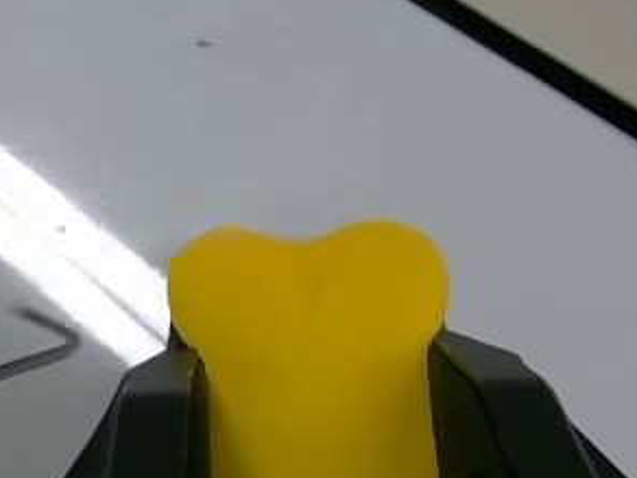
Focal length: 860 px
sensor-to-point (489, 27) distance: 15.8 centimetres
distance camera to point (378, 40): 15.5 centimetres
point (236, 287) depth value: 10.1 centimetres
